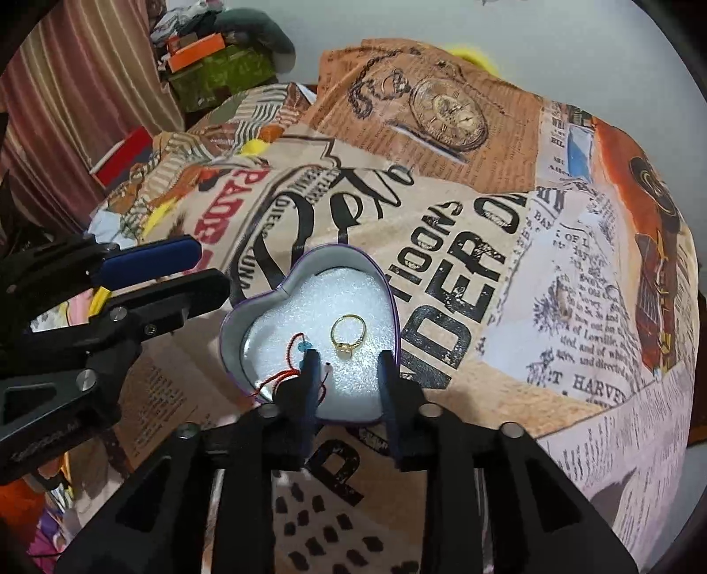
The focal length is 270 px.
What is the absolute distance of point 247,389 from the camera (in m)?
0.131

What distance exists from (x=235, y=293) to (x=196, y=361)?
5.7cm

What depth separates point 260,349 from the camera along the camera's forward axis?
0.492 ft

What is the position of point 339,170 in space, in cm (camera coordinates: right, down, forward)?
(-0.5, -12.1, 25.4)

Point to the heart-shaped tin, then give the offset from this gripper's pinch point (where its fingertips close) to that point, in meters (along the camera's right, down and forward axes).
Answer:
[283,292], offset (-0.037, -0.036, 0.029)

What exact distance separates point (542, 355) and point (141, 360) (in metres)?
0.276

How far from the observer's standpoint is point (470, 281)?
168 mm

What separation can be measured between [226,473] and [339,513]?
0.083 meters

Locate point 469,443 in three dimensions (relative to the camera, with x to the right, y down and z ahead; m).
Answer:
(0.035, 0.043, 0.062)

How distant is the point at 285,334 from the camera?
0.499 feet

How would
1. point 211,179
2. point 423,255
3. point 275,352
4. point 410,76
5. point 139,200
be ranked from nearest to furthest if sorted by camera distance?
point 275,352 < point 423,255 < point 211,179 < point 410,76 < point 139,200

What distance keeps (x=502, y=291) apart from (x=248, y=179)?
0.227 m

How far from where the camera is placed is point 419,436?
0.070 meters

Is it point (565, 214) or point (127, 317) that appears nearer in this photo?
point (127, 317)

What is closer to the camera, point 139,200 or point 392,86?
point 392,86

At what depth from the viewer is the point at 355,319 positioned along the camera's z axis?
149 millimetres

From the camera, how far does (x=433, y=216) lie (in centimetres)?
18.9

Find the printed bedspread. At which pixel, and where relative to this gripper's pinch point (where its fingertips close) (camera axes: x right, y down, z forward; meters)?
(508,247), offset (0.121, -0.069, 0.046)

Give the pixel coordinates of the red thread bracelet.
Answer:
(289, 357)

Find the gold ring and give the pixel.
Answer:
(348, 334)

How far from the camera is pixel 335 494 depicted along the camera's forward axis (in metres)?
0.113
